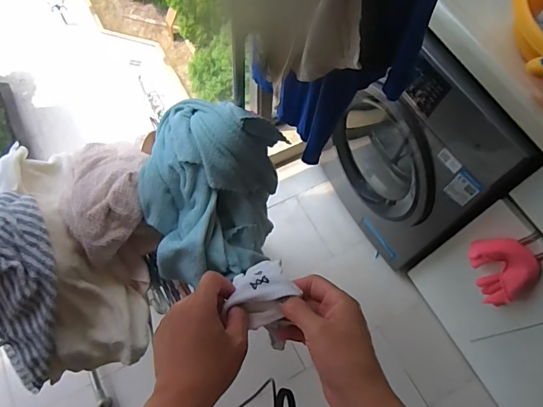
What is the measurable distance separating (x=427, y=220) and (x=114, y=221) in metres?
0.843

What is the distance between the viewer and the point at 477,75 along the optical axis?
0.845 m

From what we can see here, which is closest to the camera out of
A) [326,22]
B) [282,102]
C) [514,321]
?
[326,22]

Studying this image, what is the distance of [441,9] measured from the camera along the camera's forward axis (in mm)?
892

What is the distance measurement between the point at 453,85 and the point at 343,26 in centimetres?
48.9

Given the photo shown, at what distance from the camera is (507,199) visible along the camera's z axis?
3.103 feet

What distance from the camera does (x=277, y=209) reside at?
164.6 centimetres

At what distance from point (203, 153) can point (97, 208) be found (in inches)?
9.40

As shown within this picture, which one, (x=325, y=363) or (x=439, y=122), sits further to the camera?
(x=439, y=122)

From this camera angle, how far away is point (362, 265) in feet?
5.095

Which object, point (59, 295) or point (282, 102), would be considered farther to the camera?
point (282, 102)

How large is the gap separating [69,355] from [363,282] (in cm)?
105.3

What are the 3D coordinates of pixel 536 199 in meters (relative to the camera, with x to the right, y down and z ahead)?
(0.571, -0.008, 0.866)

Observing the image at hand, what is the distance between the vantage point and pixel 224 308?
0.433 metres

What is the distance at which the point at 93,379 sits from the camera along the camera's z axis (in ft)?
4.322

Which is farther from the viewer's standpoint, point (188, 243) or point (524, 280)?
point (524, 280)

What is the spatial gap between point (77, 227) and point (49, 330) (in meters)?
0.205

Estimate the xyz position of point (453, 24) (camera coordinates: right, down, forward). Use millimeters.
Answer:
(394, -388, 873)

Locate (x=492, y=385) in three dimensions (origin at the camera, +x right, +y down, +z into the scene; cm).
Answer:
(71.7, 59.0, 130.5)

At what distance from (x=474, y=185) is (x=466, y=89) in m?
0.224

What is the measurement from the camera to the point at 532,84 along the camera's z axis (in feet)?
2.572

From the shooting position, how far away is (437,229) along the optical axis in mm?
1167

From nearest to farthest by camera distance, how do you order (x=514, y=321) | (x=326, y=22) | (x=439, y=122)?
(x=326, y=22), (x=514, y=321), (x=439, y=122)
